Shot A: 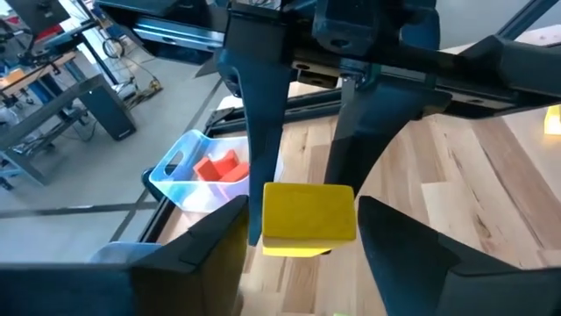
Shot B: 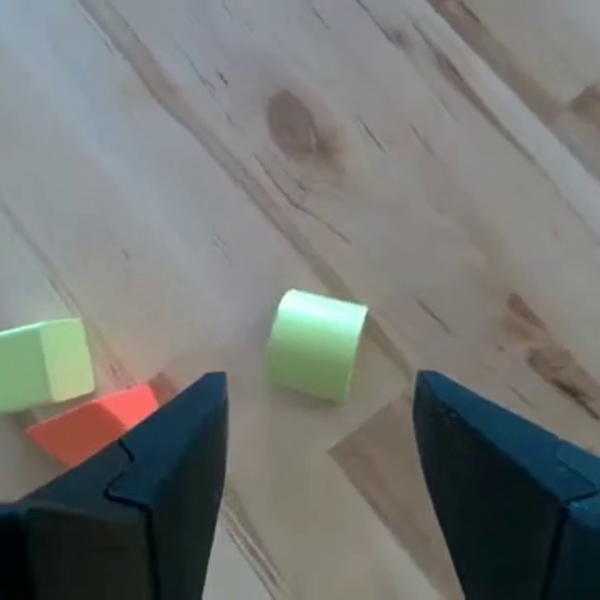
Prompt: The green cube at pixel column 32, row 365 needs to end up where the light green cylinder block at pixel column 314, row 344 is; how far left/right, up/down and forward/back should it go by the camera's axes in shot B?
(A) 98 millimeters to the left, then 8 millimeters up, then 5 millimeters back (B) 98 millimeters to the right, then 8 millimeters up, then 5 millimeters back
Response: B

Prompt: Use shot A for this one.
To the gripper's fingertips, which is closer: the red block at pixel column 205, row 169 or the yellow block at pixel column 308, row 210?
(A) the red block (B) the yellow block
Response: B

